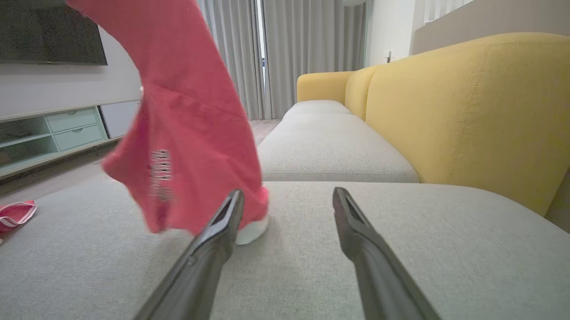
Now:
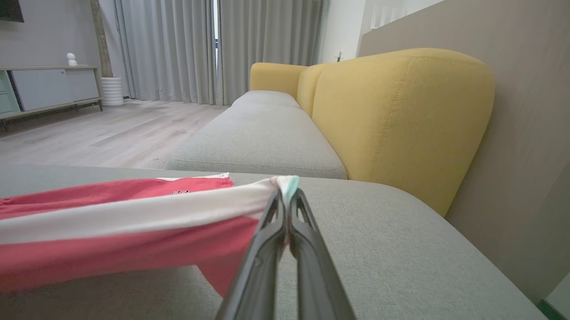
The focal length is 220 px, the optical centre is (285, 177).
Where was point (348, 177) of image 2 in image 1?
[420, 180]
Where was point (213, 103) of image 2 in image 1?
[262, 118]
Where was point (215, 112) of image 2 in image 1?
[266, 126]
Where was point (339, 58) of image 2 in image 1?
[389, 58]
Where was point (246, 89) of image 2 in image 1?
[293, 101]
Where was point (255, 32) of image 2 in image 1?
[299, 45]
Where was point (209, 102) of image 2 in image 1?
[258, 117]
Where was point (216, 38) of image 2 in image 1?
[263, 57]
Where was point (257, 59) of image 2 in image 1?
[302, 72]
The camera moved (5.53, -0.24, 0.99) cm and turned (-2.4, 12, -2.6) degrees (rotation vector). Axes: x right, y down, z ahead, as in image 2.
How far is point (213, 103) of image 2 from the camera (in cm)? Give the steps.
Same point in image 1: (262, 118)
Lens distortion: small
Corrected for the turn = (262, 118) rotated by (2.4, -12, 2.6) degrees = (216, 103)
Shift in x = 216 − 213 = 3 px, too small to triangulate
Depth by eye ≈ 353.0 cm
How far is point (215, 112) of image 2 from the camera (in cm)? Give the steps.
Same point in image 1: (266, 126)
Lens distortion: small
Corrected for the turn = (266, 126) rotated by (2.4, -12, 2.6) degrees = (220, 112)
Shift in x = 220 − 215 = 5 px, too small to triangulate
Depth by eye ≈ 289.3 cm
